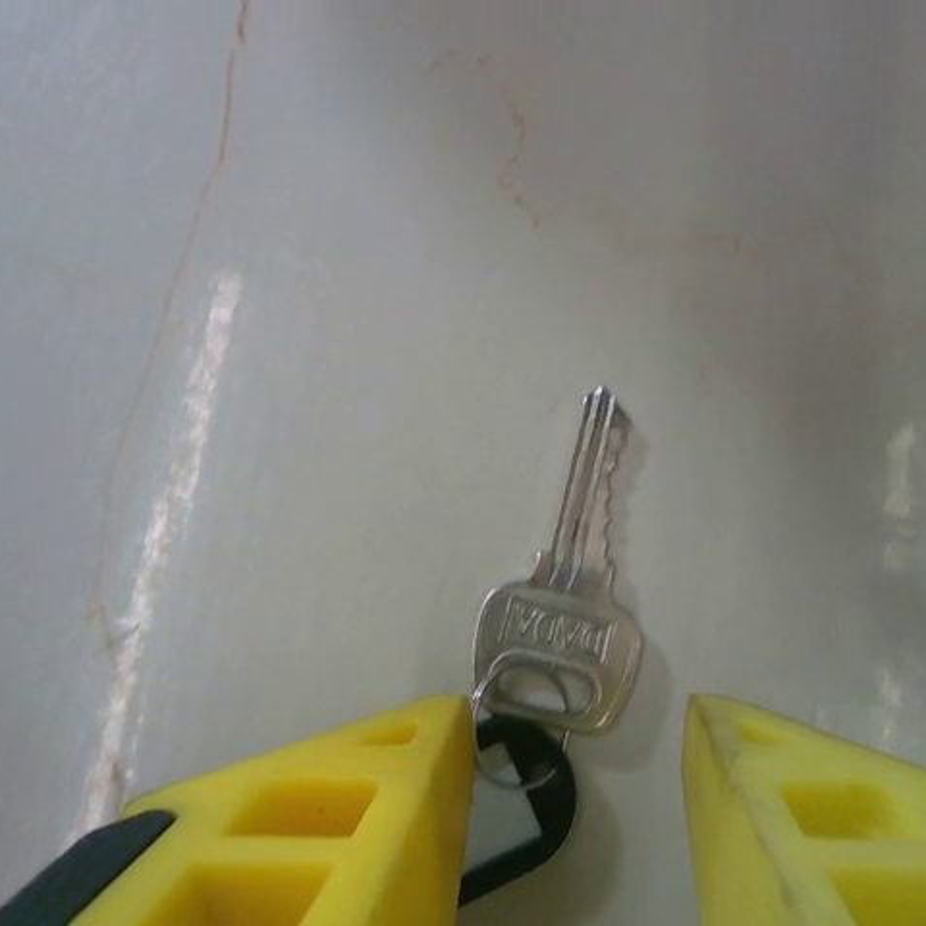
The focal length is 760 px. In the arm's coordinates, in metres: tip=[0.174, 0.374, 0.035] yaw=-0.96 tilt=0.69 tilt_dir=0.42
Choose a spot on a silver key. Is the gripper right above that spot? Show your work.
Silver key: pixel (573, 599)
Going straight down, the gripper lands at: (557, 714)
Error right in the picture ≈ 0.002 m
Error up in the picture ≈ 0.017 m
Picture right, in the arm's axes = (cos(yaw), sin(yaw)) = (cos(-0.96), sin(-0.96)) = (0.574, -0.819)
Picture up, in the arm's axes = (-sin(yaw), cos(yaw)) = (0.819, 0.574)
Move = error right × picture right + error up × picture up = 0.002 × (0.574, -0.819) + 0.017 × (0.819, 0.574) = (0.015, 0.008) m
Target = tip + move = (0.174, 0.374) + (0.015, 0.008) = (0.189, 0.382) m
Length of the move = √(0.015² + 0.008²) = 0.017 m
Lined up (within 0.02 m)? 0.017 < 0.02, so yes
